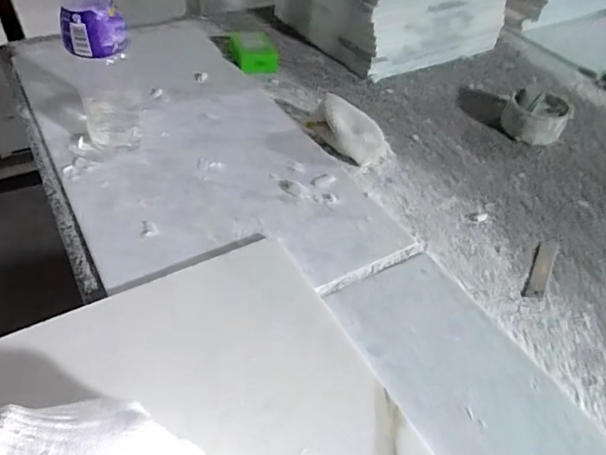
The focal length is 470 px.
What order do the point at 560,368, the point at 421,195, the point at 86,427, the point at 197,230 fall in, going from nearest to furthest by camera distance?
the point at 86,427
the point at 560,368
the point at 197,230
the point at 421,195

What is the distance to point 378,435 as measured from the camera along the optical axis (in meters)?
0.343

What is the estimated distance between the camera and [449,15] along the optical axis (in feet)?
2.426

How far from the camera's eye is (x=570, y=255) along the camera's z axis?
512mm

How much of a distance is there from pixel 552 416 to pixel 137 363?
33.7cm

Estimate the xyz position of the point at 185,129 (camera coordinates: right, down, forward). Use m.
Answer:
(-0.153, -0.128, 0.616)

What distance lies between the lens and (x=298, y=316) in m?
0.422

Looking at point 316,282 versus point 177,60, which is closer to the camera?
point 316,282

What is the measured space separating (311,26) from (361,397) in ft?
2.212

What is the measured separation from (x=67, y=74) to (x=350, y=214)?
1.582 ft

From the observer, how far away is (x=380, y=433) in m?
0.345

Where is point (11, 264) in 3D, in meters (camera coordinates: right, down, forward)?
(-1.005, 0.127, 1.603)

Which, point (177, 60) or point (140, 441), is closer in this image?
point (140, 441)

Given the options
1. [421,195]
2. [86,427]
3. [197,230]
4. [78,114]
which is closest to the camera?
[86,427]

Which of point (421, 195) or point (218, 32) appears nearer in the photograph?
point (421, 195)

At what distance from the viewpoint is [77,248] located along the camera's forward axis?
47.8cm

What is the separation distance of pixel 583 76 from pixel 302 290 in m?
0.647

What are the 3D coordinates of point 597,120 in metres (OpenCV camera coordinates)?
(0.430, -0.156, 0.698)

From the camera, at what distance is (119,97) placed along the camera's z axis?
56.0 centimetres

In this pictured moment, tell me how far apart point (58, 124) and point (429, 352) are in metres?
0.534

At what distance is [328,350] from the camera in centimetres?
40.0

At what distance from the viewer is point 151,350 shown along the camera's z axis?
15.22 inches

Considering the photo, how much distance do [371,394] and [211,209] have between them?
25.5cm
